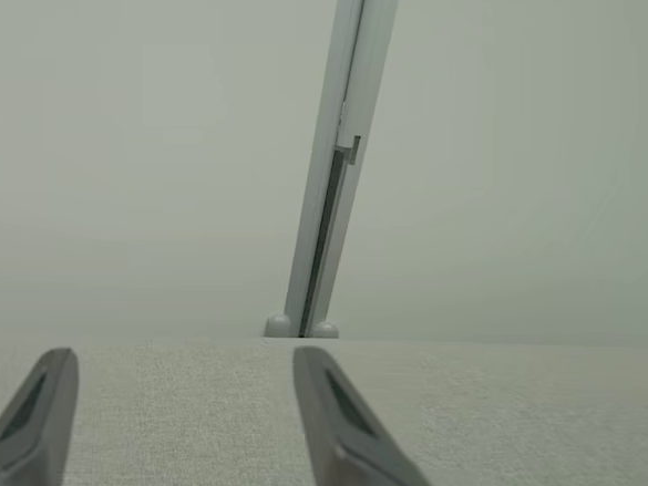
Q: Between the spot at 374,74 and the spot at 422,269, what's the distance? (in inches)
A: 10.9 inches.
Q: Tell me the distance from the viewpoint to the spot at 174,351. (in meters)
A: 0.428 meters.
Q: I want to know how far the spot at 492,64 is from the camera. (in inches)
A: 29.8 inches.
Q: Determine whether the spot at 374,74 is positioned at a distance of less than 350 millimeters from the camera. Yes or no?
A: No.
